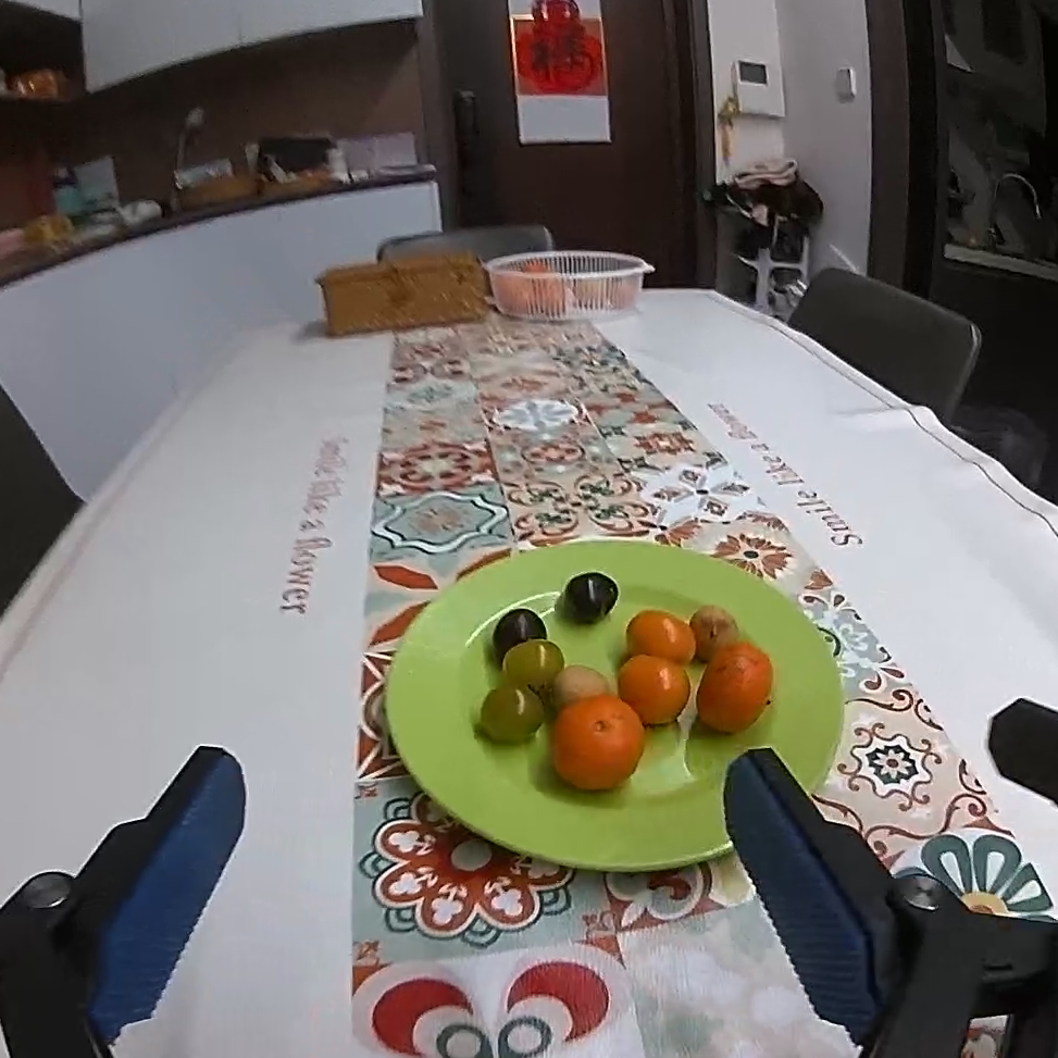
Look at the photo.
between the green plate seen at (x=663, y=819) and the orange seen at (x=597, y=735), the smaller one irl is the orange.
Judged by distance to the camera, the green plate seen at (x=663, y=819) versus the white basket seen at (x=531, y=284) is closer.
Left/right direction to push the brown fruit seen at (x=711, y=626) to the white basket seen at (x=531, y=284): left.
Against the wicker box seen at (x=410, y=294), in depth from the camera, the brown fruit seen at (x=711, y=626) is closer.
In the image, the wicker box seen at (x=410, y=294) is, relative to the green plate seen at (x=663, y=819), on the left.
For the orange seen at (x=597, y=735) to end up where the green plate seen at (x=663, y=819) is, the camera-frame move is 2.6 cm right, 3.2 cm down and 1.5 cm back.
